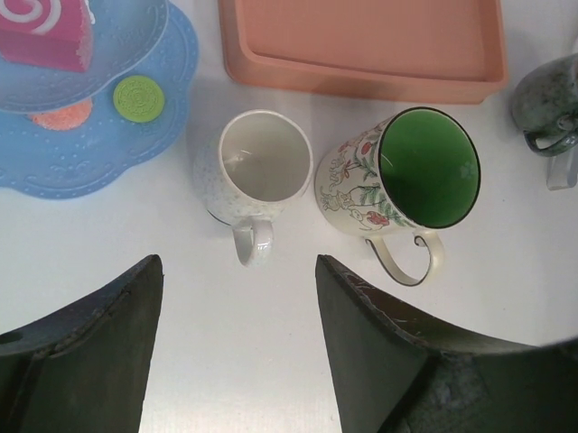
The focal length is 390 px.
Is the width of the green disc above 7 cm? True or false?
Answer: false
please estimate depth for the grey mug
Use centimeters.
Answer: 41.7 cm
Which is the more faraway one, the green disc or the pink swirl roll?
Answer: the green disc
